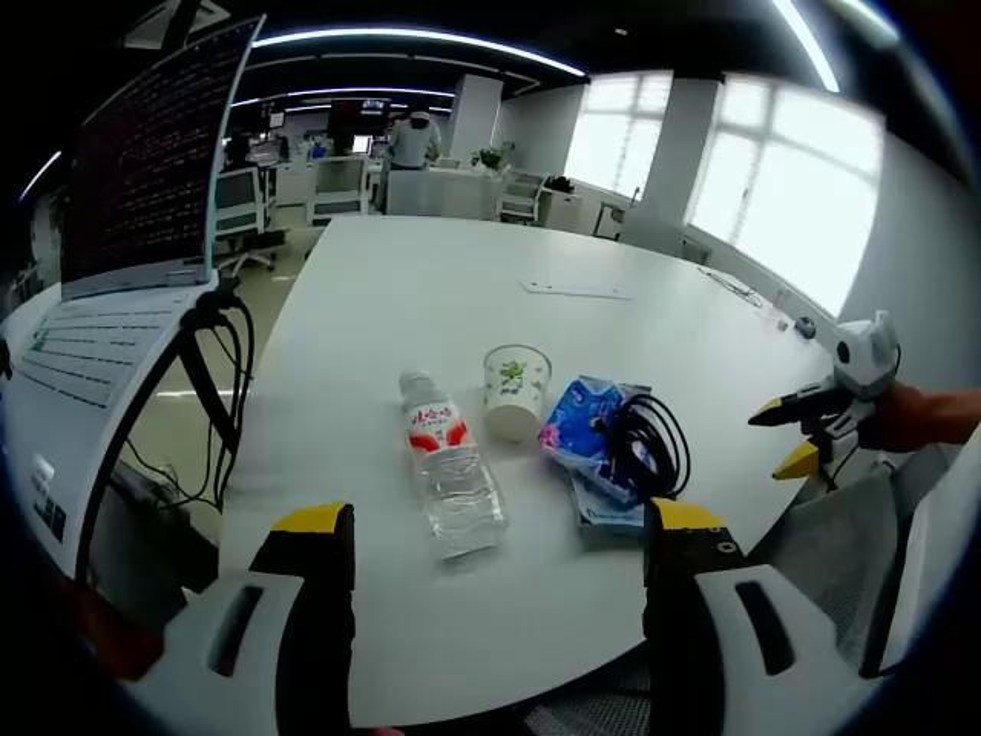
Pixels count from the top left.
(1) Where in 3D space is the bottle, relative to the camera? Use the camera axes x right, y down, z forward and give the answer in cm.
Solution: (-2.8, 9.3, 22.1)
(2) If the camera's axes are x right, y down, z forward, what are the coordinates of the paper cup relative to the camera, in cm?
Solution: (1.5, 0.3, 31.1)
